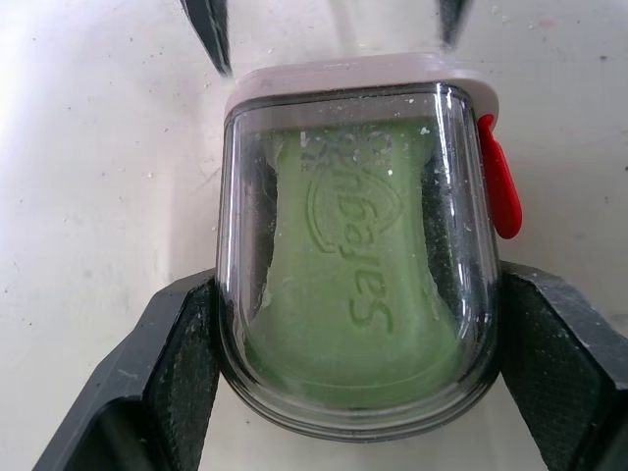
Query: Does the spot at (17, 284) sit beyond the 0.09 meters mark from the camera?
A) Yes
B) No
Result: A
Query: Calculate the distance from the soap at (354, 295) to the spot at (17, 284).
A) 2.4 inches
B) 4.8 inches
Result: B
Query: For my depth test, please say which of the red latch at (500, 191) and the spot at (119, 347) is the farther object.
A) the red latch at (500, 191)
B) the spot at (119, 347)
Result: A
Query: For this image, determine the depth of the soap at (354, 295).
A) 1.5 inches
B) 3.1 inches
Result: B
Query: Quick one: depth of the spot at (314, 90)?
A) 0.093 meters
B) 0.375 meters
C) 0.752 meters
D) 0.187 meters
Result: A
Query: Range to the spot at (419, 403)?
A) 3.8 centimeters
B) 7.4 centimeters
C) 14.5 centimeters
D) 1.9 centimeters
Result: B
